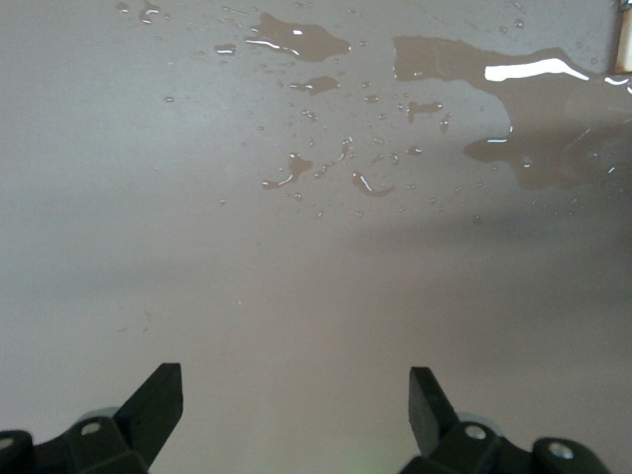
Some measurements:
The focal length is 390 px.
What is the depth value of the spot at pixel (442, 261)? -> about 47.6 cm
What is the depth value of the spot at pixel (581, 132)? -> about 42.5 cm
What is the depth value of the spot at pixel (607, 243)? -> about 45.9 cm
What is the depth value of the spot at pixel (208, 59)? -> about 42.6 cm
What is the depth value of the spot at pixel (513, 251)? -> about 46.8 cm
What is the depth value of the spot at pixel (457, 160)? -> about 44.1 cm
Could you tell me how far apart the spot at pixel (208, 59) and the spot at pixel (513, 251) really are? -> about 42.0 cm
